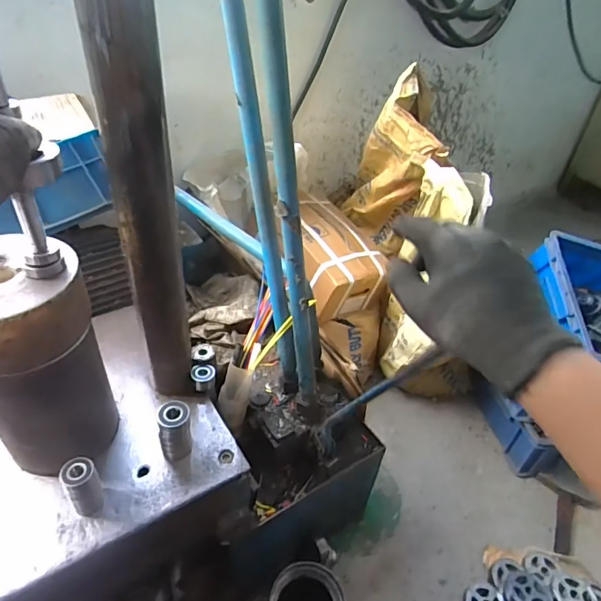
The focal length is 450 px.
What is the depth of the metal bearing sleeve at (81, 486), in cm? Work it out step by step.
Opposite edges: (71, 459), (94, 515)
Physical size ~ 6.8 cm
Apparent size = sqrt((94 - 71)**2 + (515 - 459)**2) = 61 px
Depth = focal length * physical size / apparent size = 450 * 6.8 / 61 = 50.2 cm
